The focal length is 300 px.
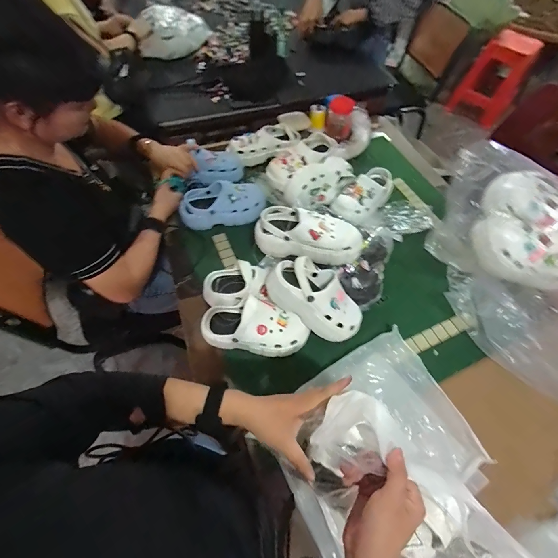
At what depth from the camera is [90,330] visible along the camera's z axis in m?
0.964

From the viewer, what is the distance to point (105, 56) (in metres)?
0.534

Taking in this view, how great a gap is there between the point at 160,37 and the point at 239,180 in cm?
62.7

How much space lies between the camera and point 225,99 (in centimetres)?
105.8

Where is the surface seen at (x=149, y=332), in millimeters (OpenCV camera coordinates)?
(-444, 184, 1023)

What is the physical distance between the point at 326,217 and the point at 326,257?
100 millimetres

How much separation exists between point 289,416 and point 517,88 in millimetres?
2685

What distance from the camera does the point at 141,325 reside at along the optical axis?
1.011 metres

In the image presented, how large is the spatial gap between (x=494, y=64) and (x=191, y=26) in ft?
6.263

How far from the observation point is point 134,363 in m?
1.021

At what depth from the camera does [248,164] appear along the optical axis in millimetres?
1004

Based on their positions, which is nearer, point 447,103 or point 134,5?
point 134,5

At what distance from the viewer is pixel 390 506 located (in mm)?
300

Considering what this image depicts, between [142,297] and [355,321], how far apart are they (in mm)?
642

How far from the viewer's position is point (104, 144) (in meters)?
1.043

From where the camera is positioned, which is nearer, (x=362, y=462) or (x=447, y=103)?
(x=362, y=462)

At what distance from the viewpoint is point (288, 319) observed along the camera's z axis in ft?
2.241

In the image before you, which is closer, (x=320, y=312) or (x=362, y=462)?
(x=362, y=462)

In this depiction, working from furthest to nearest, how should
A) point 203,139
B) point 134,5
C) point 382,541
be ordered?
point 134,5 → point 203,139 → point 382,541

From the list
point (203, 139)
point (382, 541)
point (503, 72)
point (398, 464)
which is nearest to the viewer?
point (382, 541)

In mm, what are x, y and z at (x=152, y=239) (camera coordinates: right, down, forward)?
(-321, -101, 761)

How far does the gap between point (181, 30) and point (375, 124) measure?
0.824 m

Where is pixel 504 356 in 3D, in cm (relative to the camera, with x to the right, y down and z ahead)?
(53.8, 18.5, 71.2)
